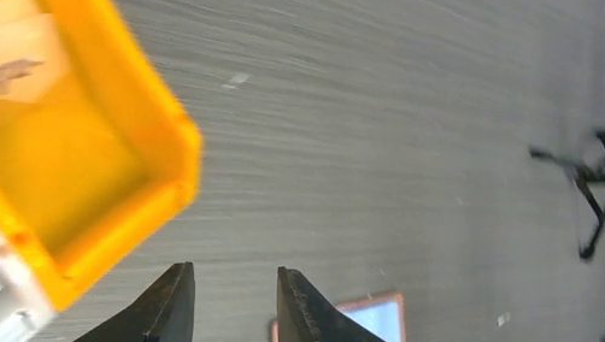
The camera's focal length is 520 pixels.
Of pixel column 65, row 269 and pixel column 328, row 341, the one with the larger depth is pixel column 65, row 269.
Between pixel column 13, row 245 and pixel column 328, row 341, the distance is 21.0 cm.
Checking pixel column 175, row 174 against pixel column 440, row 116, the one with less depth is pixel column 175, row 174.
